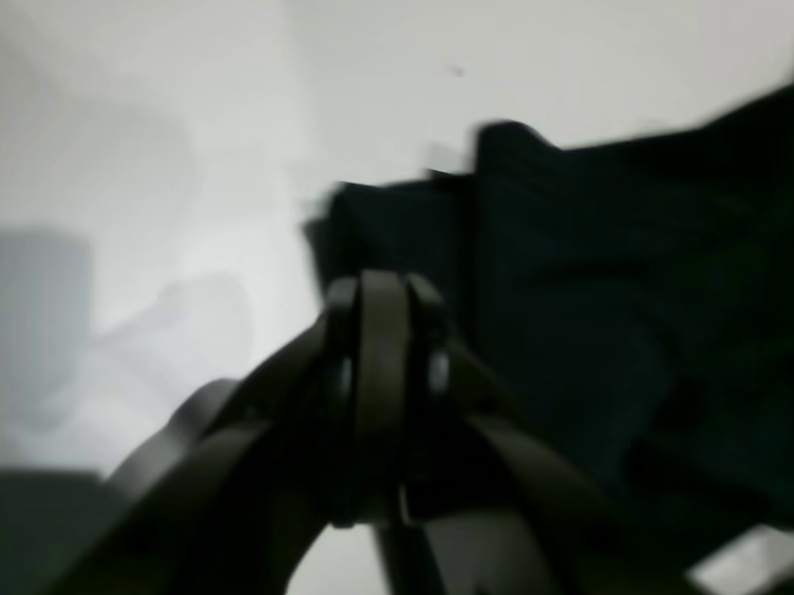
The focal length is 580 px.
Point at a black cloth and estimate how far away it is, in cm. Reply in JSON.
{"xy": [681, 274], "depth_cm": 29.2}
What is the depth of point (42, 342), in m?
0.20
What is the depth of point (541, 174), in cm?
26.9
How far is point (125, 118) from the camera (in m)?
0.22
